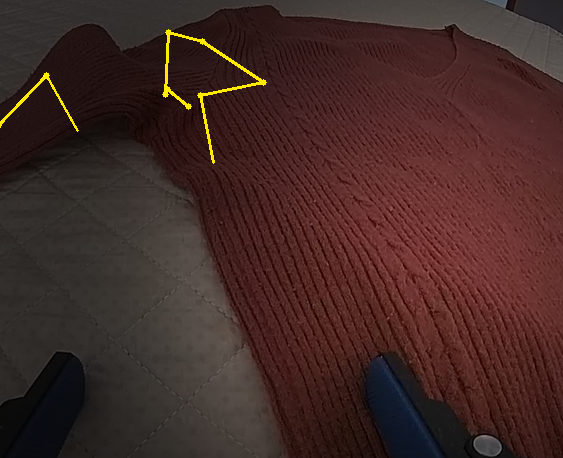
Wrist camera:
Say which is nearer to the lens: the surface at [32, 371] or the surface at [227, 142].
The surface at [32, 371].

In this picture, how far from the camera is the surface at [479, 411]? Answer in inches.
4.2 in.

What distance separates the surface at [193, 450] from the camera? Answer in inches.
3.8 in.

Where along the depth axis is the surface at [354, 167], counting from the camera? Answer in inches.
7.1 in.

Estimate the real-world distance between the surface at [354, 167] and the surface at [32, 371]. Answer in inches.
5.8 in.

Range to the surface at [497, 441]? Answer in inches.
2.8 in.

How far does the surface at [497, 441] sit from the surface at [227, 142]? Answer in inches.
6.0 in.

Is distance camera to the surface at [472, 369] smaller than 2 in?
No.

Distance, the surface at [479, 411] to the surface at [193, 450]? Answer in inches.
3.3 in.

